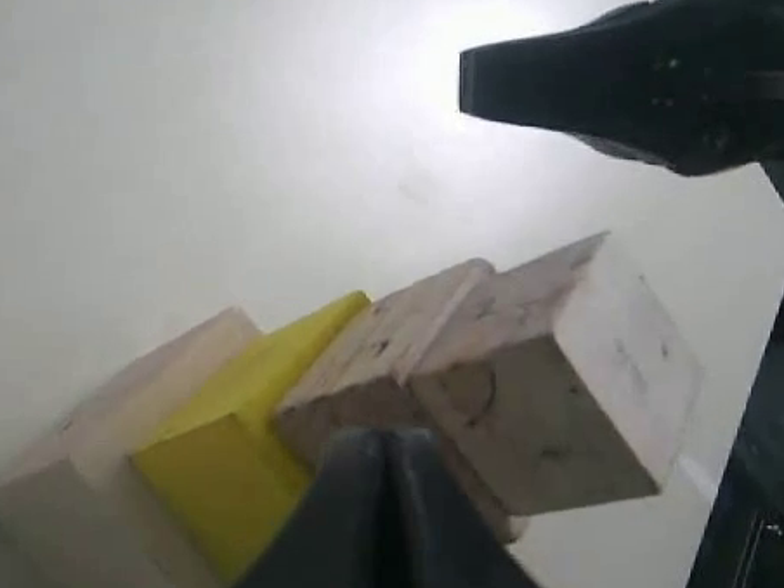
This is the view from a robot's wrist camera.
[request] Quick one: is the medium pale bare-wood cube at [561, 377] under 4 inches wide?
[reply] Yes.
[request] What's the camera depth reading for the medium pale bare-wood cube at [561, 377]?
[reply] Estimated at 6.3 inches.
